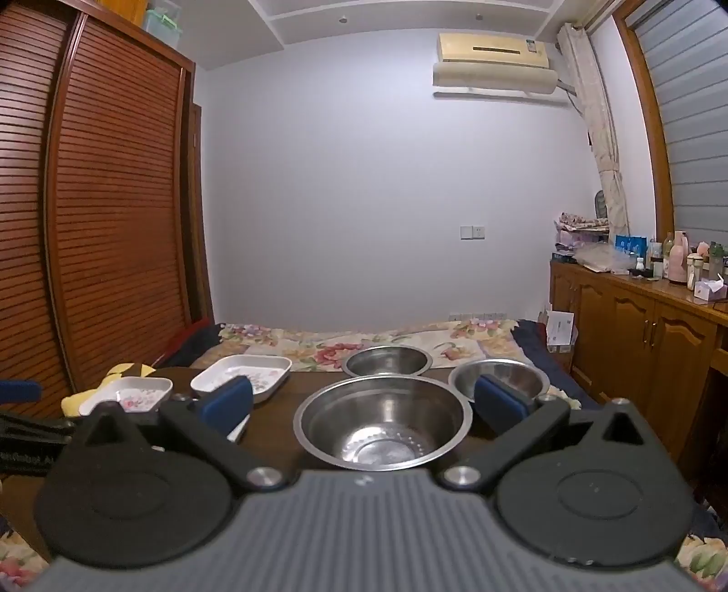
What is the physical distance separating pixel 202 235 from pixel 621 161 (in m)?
3.03

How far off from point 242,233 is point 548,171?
2295 mm

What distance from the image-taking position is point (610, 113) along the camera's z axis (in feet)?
5.01

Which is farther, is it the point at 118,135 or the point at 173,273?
the point at 173,273

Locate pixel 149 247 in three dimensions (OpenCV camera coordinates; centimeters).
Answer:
(-86.6, -20.4, 113.4)

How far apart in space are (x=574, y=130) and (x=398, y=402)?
2.58 metres

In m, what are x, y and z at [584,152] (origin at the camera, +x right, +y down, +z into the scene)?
(1.640, -1.100, 1.959)

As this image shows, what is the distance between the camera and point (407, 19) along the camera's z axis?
1.82m

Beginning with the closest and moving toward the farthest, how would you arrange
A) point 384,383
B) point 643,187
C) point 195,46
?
point 384,383
point 643,187
point 195,46

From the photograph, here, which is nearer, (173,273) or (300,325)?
(173,273)

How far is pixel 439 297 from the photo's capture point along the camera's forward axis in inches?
90.81

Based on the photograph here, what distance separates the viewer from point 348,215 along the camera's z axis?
2.26 metres

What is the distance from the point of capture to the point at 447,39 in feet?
5.80

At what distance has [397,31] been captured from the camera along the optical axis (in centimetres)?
193.9

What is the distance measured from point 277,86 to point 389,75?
0.84 meters

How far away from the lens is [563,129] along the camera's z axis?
195.1cm

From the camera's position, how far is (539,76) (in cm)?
173.6

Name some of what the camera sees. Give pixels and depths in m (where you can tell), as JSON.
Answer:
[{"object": "large bowl", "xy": [382, 421], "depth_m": 0.378}, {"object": "small bowl", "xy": [505, 378]}]
